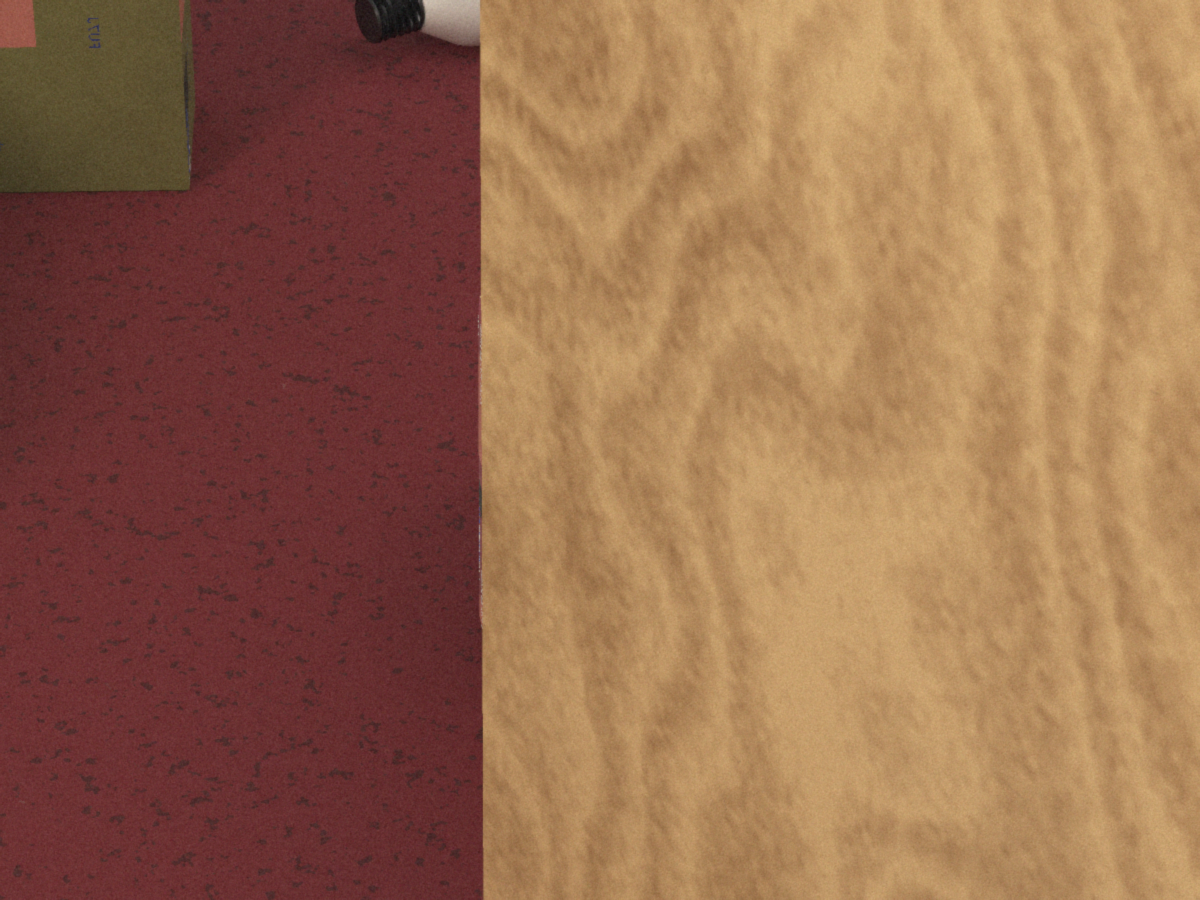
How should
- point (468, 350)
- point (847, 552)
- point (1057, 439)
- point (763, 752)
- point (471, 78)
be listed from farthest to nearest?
point (471, 78) > point (468, 350) > point (763, 752) > point (847, 552) > point (1057, 439)

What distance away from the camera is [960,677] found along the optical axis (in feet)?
1.65

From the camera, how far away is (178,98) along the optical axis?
860 mm

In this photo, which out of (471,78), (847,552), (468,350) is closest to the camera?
(847,552)

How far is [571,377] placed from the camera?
56.8 cm

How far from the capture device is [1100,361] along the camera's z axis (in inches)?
17.89

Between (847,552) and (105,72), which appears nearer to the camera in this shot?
(847,552)

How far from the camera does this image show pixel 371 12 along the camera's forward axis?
90.4 cm

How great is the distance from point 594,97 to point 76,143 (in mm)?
349

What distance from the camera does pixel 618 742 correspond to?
1.947 feet

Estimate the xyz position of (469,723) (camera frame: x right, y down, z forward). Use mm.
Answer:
(-24, 50, 736)

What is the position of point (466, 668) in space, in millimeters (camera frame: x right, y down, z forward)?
(-25, 41, 748)

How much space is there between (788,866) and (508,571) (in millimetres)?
73

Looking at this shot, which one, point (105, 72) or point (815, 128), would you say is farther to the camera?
point (105, 72)

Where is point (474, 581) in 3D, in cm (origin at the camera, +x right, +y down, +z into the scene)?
(-2.4, 2.5, 76.9)

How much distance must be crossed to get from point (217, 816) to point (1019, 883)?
0.24 m

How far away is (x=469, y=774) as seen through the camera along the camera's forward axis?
2.377 feet

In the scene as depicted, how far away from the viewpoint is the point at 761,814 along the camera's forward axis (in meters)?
0.56

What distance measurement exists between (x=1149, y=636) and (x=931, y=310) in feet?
0.16

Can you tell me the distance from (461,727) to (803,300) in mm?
245

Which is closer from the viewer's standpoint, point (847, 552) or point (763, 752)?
point (847, 552)

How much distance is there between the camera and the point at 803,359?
51.1 cm

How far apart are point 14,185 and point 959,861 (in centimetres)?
40.8
